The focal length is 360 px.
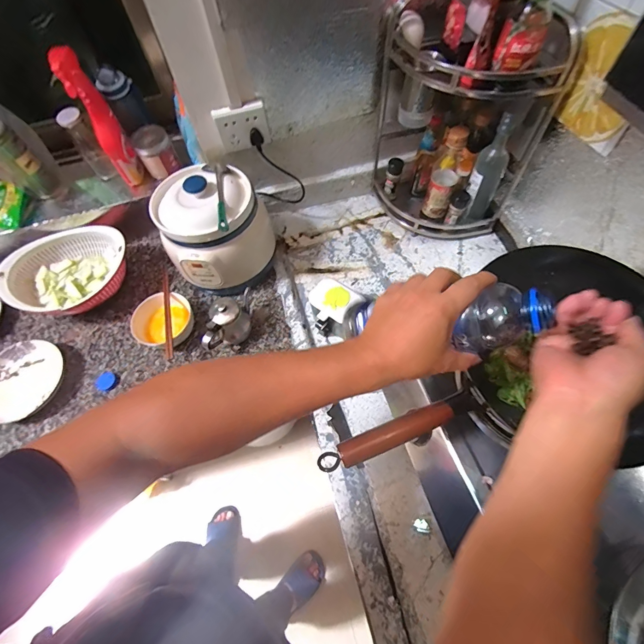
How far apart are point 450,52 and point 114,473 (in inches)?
31.74

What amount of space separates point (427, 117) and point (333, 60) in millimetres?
218

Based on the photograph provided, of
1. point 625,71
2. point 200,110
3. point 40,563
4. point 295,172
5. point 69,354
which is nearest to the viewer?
point 40,563

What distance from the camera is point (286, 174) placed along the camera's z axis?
88.0cm

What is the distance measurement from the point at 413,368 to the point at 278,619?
3.749ft

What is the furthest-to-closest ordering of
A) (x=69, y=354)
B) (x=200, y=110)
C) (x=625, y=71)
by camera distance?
(x=69, y=354)
(x=200, y=110)
(x=625, y=71)

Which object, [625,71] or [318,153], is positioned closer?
[625,71]

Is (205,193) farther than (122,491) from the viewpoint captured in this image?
Yes

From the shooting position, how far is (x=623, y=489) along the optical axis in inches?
20.15

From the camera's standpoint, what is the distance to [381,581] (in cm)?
56.8

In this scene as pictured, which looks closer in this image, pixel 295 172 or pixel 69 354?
pixel 69 354

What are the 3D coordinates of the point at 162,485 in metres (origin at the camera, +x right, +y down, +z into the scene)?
(-0.572, 0.585, 1.275)

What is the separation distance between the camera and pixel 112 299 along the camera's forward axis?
0.848 meters

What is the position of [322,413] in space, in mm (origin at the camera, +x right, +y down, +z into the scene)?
(1, 181, 705)

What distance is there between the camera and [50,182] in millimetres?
801

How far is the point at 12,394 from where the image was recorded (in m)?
0.755

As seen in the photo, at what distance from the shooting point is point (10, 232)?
80.9 centimetres

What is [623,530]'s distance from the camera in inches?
19.88

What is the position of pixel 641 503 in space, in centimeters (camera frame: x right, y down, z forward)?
(45.2, 25.7, 50.4)

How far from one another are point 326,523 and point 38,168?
4.252 feet

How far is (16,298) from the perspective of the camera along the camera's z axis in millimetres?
751

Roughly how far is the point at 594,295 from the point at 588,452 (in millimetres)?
155

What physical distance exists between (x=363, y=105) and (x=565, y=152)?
41.7 cm
